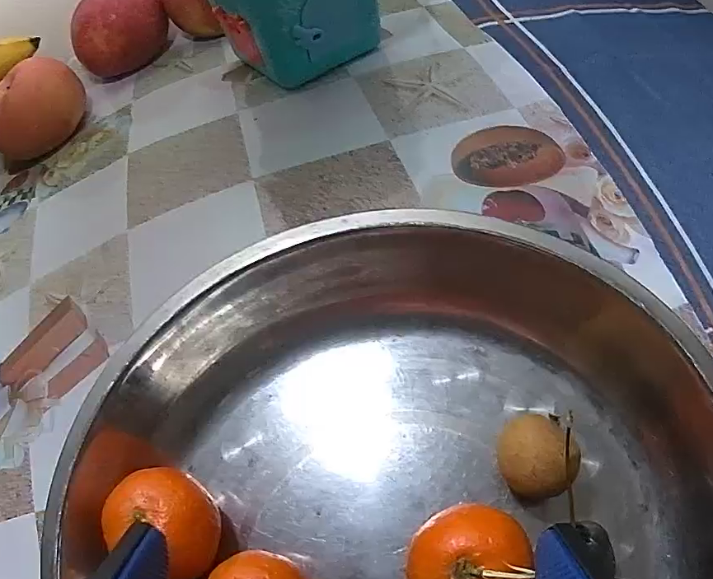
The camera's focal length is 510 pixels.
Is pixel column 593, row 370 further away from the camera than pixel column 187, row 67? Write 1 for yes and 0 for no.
0

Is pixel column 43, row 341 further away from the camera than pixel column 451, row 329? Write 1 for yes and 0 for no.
1

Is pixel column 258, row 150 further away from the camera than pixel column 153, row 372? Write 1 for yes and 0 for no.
1

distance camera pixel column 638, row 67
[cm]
24.7

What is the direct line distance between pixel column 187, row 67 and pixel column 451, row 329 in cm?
25.7

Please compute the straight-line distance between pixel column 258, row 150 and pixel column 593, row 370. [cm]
18.2

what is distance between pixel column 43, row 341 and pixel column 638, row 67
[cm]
35.5

